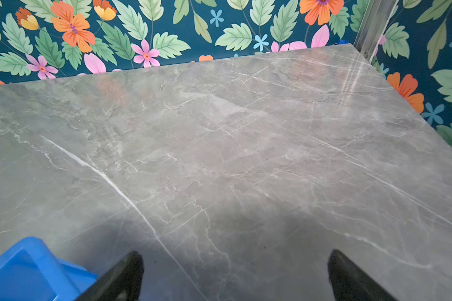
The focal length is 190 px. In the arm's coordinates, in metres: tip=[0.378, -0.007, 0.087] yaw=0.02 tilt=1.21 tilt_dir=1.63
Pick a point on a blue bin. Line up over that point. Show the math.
Blue bin: at (23, 288)
Spot straight below the gripper: (240, 285)
Gap right in the image ≈ -0.149 m
Gap up in the image ≈ -0.001 m
Image right, in the arm's axes = (cos(yaw), sin(yaw)) = (cos(0.02), sin(0.02)) = (1.000, 0.020)
Image up, in the arm's axes = (-sin(yaw), cos(yaw)) = (-0.020, 1.000)
Move = gap right · image right + gap up · image up = -0.149 · (1.000, 0.020) + (-0.001) · (-0.020, 1.000) = (-0.149, -0.004) m
New position = tip + move = (0.378, -0.007) + (-0.149, -0.004) = (0.229, -0.011) m
Length of the move = √((-0.149)² + (-0.004)²) = 0.149 m
Lined up to begin with (within 0.02 m)? 0.149 ≥ 0.02, so no
